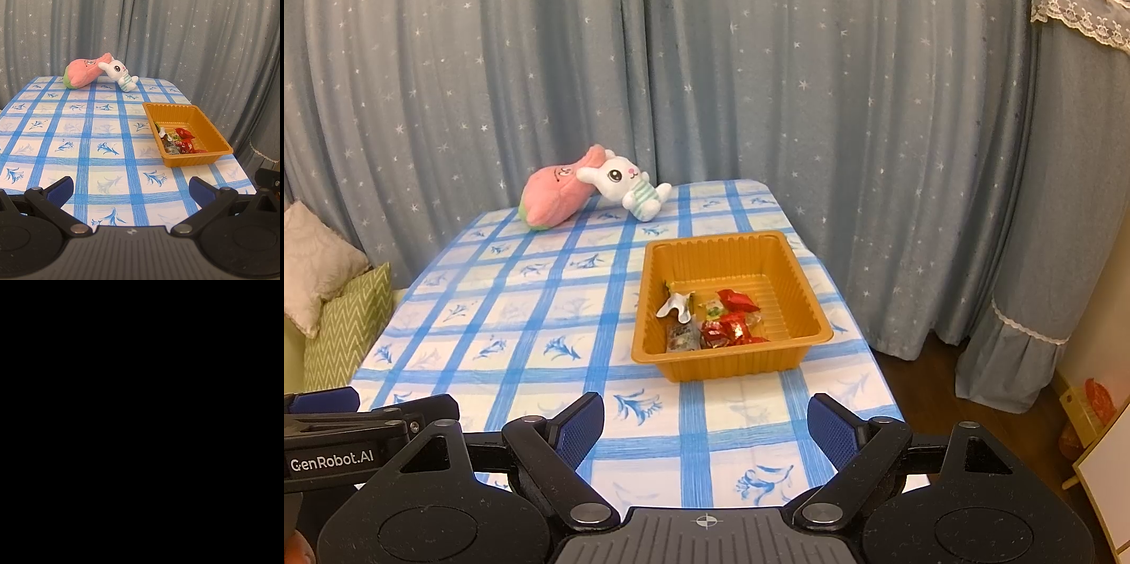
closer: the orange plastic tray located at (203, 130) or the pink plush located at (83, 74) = orange plastic tray
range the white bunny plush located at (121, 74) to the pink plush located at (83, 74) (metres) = 0.163
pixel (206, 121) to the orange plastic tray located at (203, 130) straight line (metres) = 0.033
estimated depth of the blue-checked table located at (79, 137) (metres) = 0.497
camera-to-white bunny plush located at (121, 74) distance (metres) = 0.719
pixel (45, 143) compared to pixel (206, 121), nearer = pixel (45, 143)
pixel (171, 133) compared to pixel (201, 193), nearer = pixel (201, 193)
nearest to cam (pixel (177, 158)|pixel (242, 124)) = pixel (177, 158)
